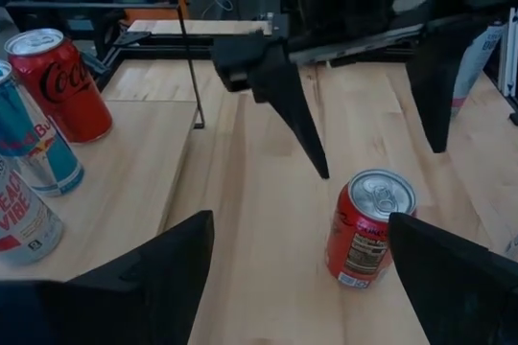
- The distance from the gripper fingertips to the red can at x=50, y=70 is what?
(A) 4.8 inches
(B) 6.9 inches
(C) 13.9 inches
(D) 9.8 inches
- C
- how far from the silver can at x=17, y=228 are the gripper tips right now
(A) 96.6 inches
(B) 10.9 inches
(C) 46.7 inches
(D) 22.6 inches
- B
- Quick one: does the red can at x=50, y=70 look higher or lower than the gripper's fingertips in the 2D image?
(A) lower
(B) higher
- B
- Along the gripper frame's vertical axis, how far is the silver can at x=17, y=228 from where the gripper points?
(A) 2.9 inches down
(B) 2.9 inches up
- A
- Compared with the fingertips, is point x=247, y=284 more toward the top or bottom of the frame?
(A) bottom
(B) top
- A
